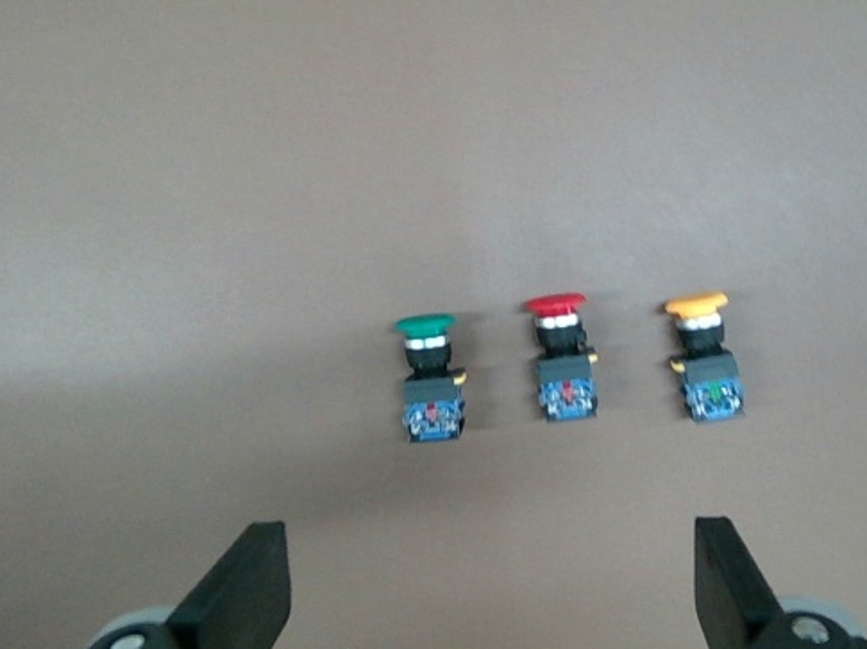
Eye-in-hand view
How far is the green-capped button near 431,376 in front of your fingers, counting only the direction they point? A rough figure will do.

27 centimetres

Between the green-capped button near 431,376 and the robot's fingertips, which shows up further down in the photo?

the robot's fingertips

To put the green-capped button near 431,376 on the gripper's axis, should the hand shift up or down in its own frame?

down

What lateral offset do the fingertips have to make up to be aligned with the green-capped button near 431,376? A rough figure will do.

left 5 centimetres

